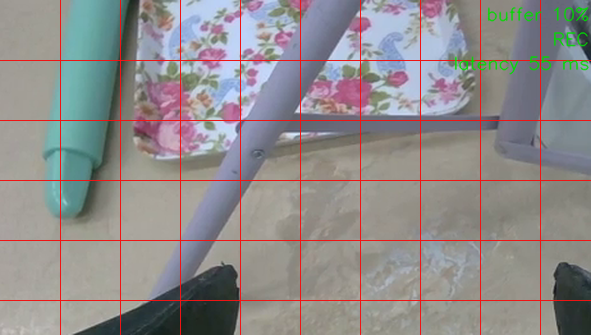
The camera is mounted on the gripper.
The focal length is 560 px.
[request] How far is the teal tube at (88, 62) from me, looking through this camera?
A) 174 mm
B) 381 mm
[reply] B) 381 mm
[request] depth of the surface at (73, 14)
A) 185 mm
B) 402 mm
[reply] B) 402 mm
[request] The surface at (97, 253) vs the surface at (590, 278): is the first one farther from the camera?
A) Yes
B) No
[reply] A) Yes
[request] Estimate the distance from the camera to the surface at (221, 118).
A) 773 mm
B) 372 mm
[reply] B) 372 mm
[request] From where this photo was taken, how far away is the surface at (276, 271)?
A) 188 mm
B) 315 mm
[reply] B) 315 mm
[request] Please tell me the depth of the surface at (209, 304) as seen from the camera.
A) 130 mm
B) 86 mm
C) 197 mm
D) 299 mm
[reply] A) 130 mm
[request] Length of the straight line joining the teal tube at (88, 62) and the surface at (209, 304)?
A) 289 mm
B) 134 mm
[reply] A) 289 mm
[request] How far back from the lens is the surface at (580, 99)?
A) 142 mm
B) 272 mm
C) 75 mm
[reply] B) 272 mm
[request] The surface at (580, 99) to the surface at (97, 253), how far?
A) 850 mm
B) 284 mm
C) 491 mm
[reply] B) 284 mm
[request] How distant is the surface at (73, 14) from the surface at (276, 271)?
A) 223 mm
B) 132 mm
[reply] A) 223 mm
